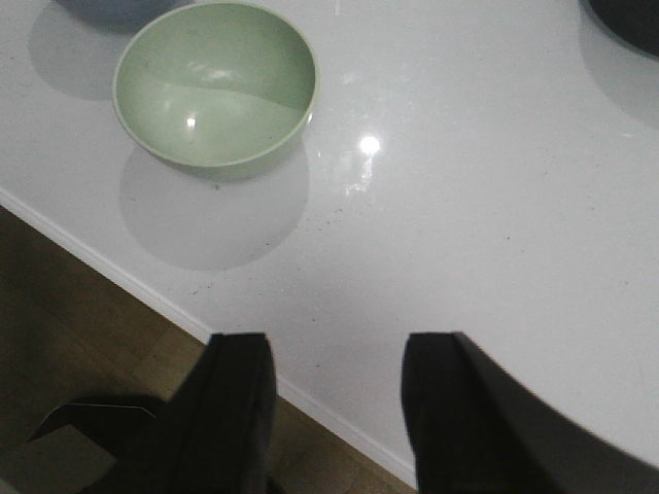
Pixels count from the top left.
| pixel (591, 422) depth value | 12 in. |
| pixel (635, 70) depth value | 16 in. |
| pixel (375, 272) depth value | 14 in. |
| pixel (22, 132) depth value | 15 in. |
